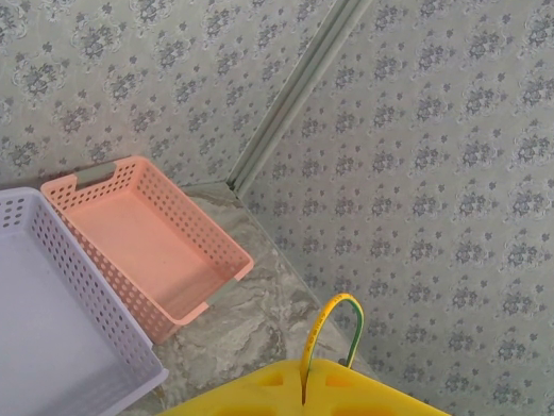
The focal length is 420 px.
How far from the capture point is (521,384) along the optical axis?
2.274 feet

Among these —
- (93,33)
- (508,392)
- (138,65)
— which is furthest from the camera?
(508,392)

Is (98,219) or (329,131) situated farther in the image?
(329,131)

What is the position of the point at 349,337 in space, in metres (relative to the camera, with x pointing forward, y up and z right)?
(0.862, -0.274, 0.152)

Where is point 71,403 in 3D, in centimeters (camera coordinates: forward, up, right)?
(51.3, -24.2, -25.4)

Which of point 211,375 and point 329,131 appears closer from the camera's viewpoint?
point 211,375

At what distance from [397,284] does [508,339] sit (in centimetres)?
22.1

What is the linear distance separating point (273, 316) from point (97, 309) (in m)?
0.325

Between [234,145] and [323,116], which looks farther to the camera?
[234,145]

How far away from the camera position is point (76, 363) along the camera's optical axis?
549 millimetres

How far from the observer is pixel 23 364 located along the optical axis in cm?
51.7

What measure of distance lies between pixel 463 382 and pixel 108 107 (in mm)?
787

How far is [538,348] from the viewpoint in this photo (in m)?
0.670

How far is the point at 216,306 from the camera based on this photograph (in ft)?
2.409

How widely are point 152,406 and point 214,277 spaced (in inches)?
10.32

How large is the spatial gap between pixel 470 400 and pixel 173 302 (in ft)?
1.903

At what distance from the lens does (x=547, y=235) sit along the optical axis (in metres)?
0.642

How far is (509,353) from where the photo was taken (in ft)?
2.298

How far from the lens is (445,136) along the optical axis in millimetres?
727

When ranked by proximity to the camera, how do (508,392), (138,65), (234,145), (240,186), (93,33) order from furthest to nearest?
(240,186)
(234,145)
(508,392)
(138,65)
(93,33)

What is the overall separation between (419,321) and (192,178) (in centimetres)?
56.9

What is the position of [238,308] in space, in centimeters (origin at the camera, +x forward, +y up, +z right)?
(75.8, -18.2, -7.0)

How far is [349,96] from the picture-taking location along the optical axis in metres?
0.836
